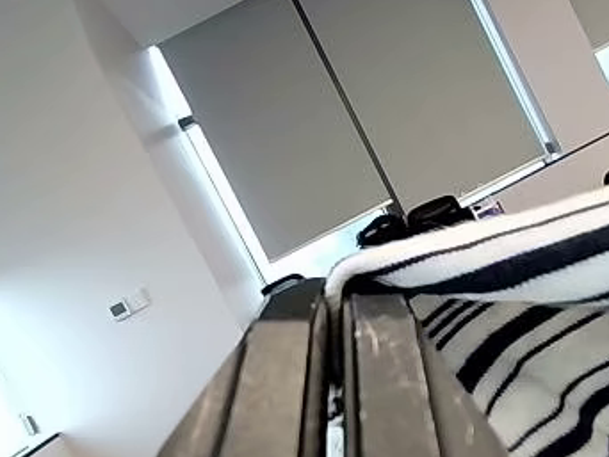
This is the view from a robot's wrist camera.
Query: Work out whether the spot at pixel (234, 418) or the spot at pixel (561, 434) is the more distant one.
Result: The spot at pixel (561, 434)
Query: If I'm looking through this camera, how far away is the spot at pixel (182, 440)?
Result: Around 62mm
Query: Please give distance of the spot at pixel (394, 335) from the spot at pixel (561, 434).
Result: Around 62mm
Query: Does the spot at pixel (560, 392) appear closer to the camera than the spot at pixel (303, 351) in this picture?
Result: No
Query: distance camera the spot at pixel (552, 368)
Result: Around 106mm
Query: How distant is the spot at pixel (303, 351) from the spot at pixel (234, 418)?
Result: Around 14mm
